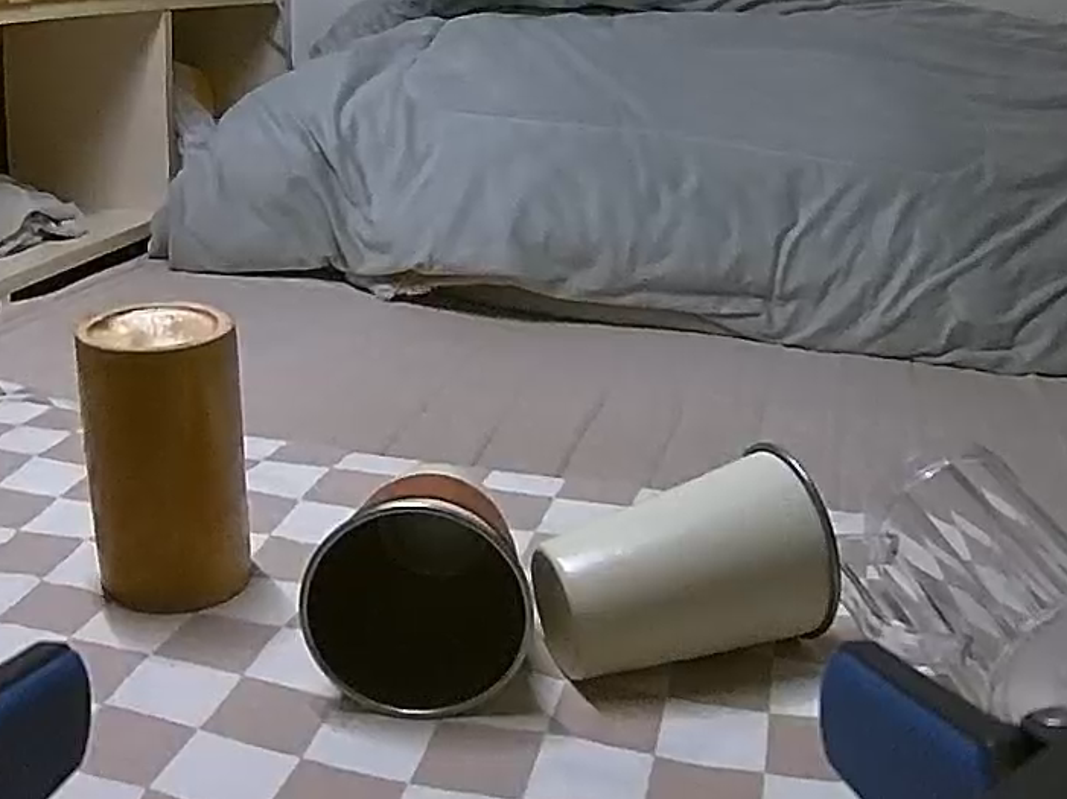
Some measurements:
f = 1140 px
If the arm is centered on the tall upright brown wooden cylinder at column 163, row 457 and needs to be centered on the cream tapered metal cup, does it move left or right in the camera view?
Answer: right
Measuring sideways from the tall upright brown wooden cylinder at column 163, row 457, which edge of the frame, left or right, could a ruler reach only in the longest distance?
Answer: right
